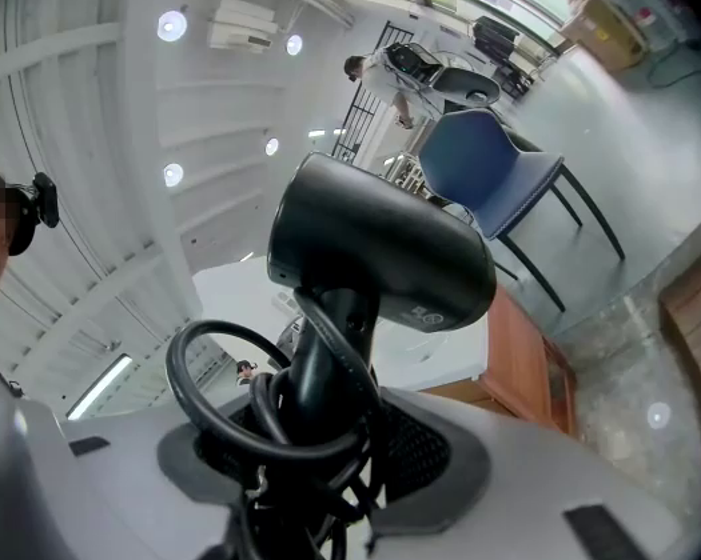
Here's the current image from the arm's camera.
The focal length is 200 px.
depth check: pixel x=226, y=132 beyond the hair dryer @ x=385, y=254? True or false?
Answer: True
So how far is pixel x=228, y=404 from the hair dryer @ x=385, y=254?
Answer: Approx. 105 mm
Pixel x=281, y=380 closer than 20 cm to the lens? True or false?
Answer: True
